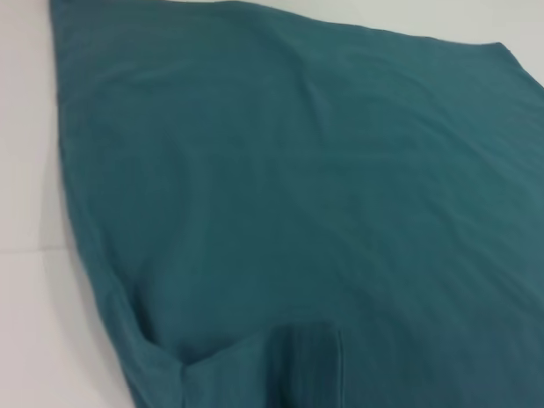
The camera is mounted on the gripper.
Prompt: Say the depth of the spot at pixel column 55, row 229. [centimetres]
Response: 29.3 cm.

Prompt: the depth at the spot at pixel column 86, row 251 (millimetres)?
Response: 284 mm.

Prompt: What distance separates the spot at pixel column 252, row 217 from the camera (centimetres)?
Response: 33.7 cm.

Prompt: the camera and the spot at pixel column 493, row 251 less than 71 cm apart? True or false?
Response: True.

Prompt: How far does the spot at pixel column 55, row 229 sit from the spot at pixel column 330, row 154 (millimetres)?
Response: 209 mm.

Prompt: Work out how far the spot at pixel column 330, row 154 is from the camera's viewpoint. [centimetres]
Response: 41.3 cm.

